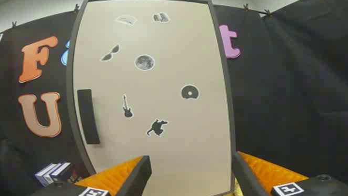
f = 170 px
Question: Check if the dark vertical handle near column 88, row 116 is closer to camera than the tall cabinet near column 163, row 150.
Answer: yes

Question: Quick one: depth of the spot at column 160, row 70?
Answer: The spot at column 160, row 70 is at a depth of 400 millimeters.

Question: Can you measure the dark vertical handle near column 88, row 116 to the tall cabinet near column 163, row 150?
Answer: The actual distance between the dark vertical handle near column 88, row 116 and the tall cabinet near column 163, row 150 is close to 196 millimeters.

Question: In this image, is the spot at column 88, row 73 over 230 millimeters away from the camera?
Answer: yes

Question: is the spot at column 87, row 45 behind the spot at column 217, row 54 depth-wise
Answer: no

Question: Work out how far the spot at column 103, row 162 is from the camera's viewpoint.
Answer: The depth of the spot at column 103, row 162 is 354 millimeters.

Question: By how much does the camera's distance to the spot at column 172, row 0 exceed its distance to the spot at column 106, row 76?
Answer: The depth gap between the spot at column 106, row 76 and the farther spot at column 172, row 0 is 66 millimeters.

